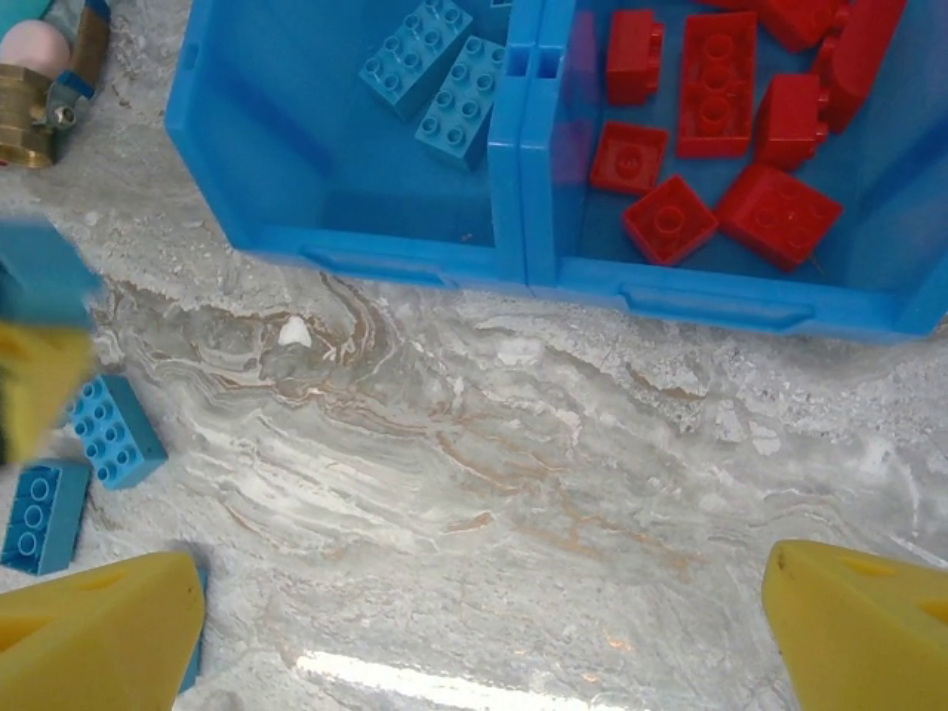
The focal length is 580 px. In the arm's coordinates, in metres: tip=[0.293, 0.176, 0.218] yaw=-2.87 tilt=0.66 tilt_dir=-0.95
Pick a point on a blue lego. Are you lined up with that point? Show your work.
Blue lego: pixel (51, 489)
Going straight down, the gripper lands at: (586, 495)
Error right in the picture: about -0.310 m
Error up in the picture: about 0.003 m
Picture right, in the arm's axes = (cos(yaw), sin(yaw)) = (cos(-2.87), sin(-2.87)) = (-0.963, -0.268)
Picture up, in the arm's axes = (-sin(yaw), cos(yaw)) = (0.268, -0.963)
Move = error right * picture right + error up * picture up = -0.310 * (-0.963, -0.268) + 0.003 * (0.268, -0.963) = (0.299, 0.080) m
Target = tip + move = (0.293, 0.176) + (0.299, 0.080) = (0.592, 0.256) m
Distance to move = sqrt(0.299^2 + 0.080^2) = 0.310 m
Lined up (within 0.02 m)? 0.310 >= 0.02, so no
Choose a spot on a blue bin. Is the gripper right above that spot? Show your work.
Blue bin: pixel (893, 251)
Going straight down, the gripper lands at: (586, 495)
Error right in the picture: about 0.130 m
Error up in the picture: about 0.098 m
Picture right, in the arm's axes = (cos(yaw), sin(yaw)) = (cos(-2.87), sin(-2.87)) = (-0.963, -0.268)
Picture up, in the arm's axes = (-sin(yaw), cos(yaw)) = (0.268, -0.963)
Move = error right * picture right + error up * picture up = 0.130 * (-0.963, -0.268) + 0.098 * (0.268, -0.963) = (-0.099, -0.129) m
Target = tip + move = (0.293, 0.176) + (-0.099, -0.129) = (0.194, 0.047) m
Distance to move = sqrt((-0.099)^2 + (-0.129)^2) = 0.163 m
Lined up (within 0.02 m)? 0.163 >= 0.02, so no
